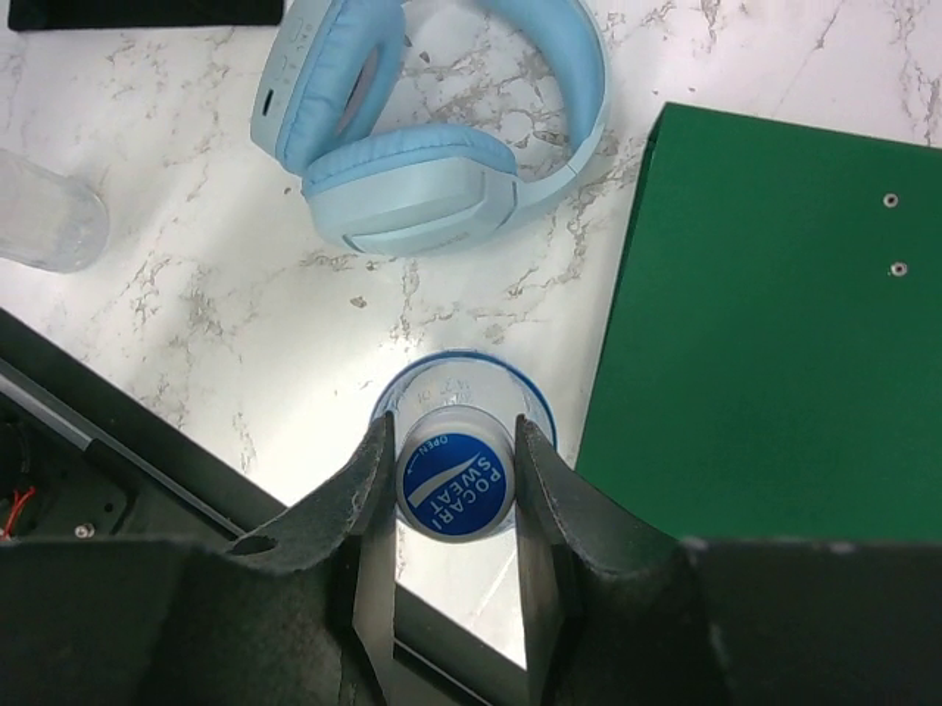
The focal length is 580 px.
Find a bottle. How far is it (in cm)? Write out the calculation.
Pixel: (53, 219)
Endpoints: (30, 265), (60, 175)
Span in the image = sqrt((60 - 30)**2 + (265 - 175)**2) = 95 px
Actual span ~ 6.4 cm
Distance = focal length * actual span / span in the image = 580 * 6.4 / 95 = 39.1 cm
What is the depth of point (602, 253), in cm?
36.8
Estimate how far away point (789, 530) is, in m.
0.320
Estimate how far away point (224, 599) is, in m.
0.041
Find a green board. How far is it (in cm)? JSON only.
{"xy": [767, 405], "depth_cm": 31.0}
